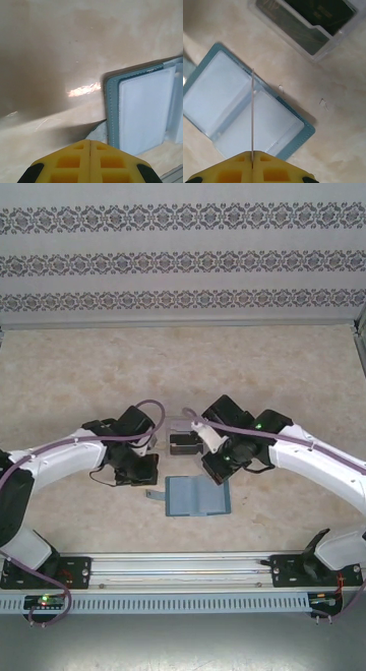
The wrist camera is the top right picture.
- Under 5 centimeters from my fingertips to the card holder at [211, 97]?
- no
